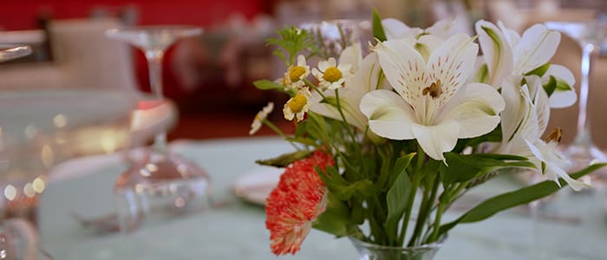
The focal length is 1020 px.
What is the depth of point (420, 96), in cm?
48.2
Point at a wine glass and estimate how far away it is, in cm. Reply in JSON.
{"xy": [159, 165], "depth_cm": 79.2}
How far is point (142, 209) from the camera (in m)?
0.81
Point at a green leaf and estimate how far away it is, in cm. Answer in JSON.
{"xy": [515, 199], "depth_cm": 55.0}
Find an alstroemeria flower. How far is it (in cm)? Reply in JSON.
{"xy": [432, 95], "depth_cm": 47.6}
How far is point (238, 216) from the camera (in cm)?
80.3
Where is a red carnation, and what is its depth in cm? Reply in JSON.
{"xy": [296, 203], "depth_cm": 51.8}
